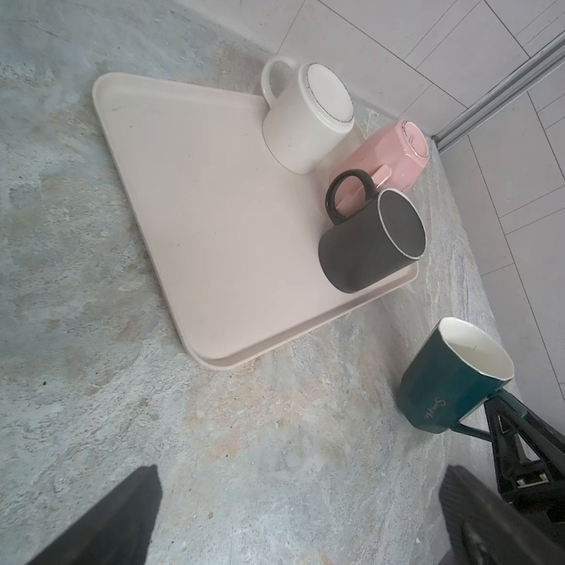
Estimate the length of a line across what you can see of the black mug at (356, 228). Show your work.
Physical span ≈ 11.3 cm
Edge pixels: (318, 249), (409, 200)
Span in pixels = √((409 - 318)² + (249 - 200)²) = 103 px
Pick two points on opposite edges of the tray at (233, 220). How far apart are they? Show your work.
Physical span ≈ 27.4 cm
Edge pixels: (210, 88), (310, 330)
Span in pixels = √((310 - 210)² + (330 - 88)²) = 262 px
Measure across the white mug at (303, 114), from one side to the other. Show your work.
Physical span ≈ 10.1 cm
Edge pixels: (266, 115), (353, 113)
Span in pixels = √((353 - 266)² + (115 - 113)²) = 87 px
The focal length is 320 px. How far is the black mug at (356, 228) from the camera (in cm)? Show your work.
Distance = focal length · physical span / span in pixels = 320 · 11.3 / 103 = 35.1 cm
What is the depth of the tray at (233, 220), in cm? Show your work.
Distance = focal length · physical span / span in pixels = 320 · 27.4 / 262 = 33.5 cm
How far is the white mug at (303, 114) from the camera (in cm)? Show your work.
Distance = focal length · physical span / span in pixels = 320 · 10.1 / 87 = 37.1 cm
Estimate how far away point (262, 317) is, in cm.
31.0
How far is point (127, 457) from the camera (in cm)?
21.8
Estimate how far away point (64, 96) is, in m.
0.26
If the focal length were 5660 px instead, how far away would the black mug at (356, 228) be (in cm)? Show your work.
Distance = focal length · physical span / span in pixels = 5660 · 11.3 / 103 = 621.0 cm
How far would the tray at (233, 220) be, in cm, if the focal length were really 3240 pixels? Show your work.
Distance = focal length · physical span / span in pixels = 3240 · 27.4 / 262 = 338.8 cm
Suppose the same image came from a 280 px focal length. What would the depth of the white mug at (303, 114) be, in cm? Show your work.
Distance = focal length · physical span / span in pixels = 280 · 10.1 / 87 = 32.5 cm
